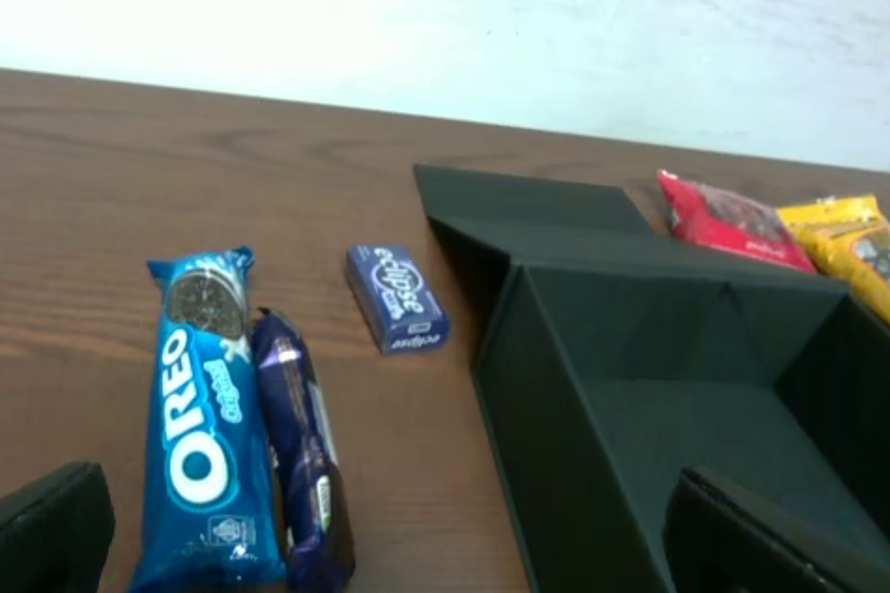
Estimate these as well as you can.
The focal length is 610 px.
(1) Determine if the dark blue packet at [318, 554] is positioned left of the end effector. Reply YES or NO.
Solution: YES.
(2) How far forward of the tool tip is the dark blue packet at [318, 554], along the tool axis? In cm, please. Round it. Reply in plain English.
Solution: The fingertips would draw even with the dark blue packet at [318, 554] after a forward move of 8 cm.
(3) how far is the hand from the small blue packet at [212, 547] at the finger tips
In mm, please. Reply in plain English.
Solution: The distance separating the small blue packet at [212, 547] from the fingertips is 141 mm.
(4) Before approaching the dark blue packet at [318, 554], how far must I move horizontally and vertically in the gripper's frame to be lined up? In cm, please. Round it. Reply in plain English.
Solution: The alignment correction needed for the dark blue packet at [318, 554] in the gripper's frame is 2 cm to the left and 11 cm down.
